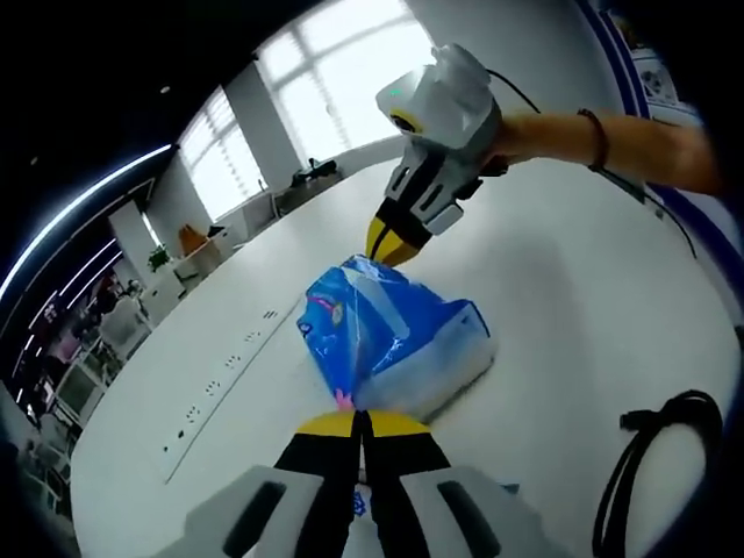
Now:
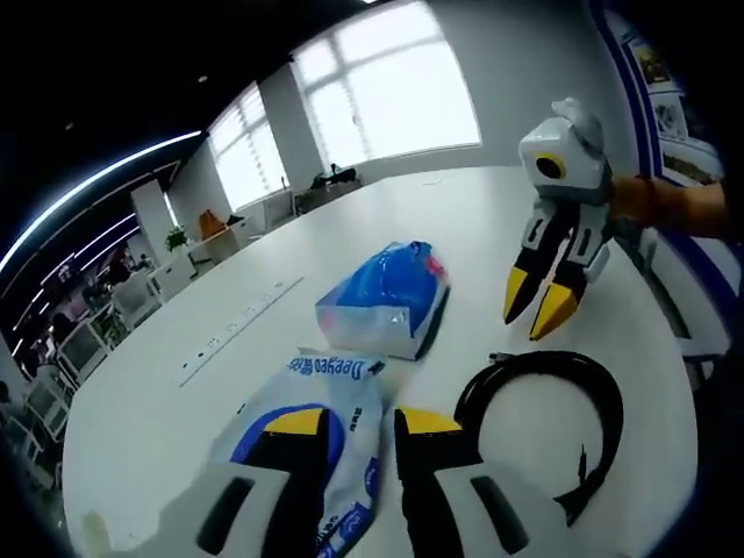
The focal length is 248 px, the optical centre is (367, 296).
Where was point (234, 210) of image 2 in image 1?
[214, 221]
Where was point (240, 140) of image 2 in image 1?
[211, 147]
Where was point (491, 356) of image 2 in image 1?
[622, 418]
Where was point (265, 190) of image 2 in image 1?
[243, 195]
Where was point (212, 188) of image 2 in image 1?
[189, 202]
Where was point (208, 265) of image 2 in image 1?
[196, 280]
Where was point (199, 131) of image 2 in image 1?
[169, 145]
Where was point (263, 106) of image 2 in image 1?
[231, 109]
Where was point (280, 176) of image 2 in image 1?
[257, 179]
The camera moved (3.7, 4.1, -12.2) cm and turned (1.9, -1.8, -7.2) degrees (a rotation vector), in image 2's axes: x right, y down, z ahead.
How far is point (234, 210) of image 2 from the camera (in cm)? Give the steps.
Match in image 1: (214, 221)
Lens distortion: too large to triangulate
Estimated depth ~ 407.4 cm
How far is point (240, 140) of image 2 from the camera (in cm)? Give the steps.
Match in image 1: (211, 147)
Lens distortion: too large to triangulate
Estimated depth ~ 314.2 cm
